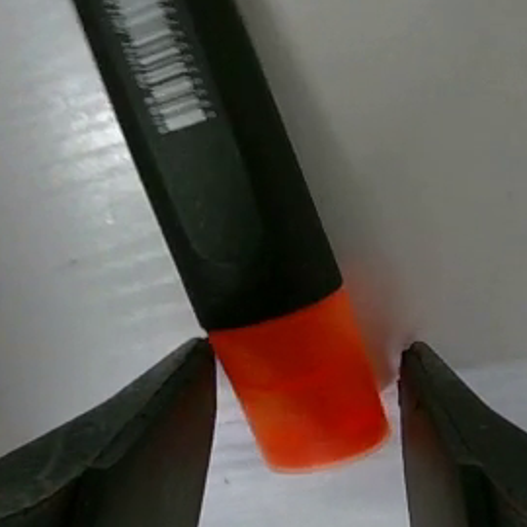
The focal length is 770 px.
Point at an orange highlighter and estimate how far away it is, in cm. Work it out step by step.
Position in the image: (159, 16)
Opposite edges: (151, 200), (289, 144)
Size in the image = sqrt((289 - 151)^2 + (200 - 144)^2) = 149 px
Physical size: about 2.4 cm
Distance from the camera = focal length * physical size / size in the image = 770 * 2.4 / 149 = 12.4 cm
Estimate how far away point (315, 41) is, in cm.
12.9
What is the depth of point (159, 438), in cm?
10.3
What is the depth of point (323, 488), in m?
0.164
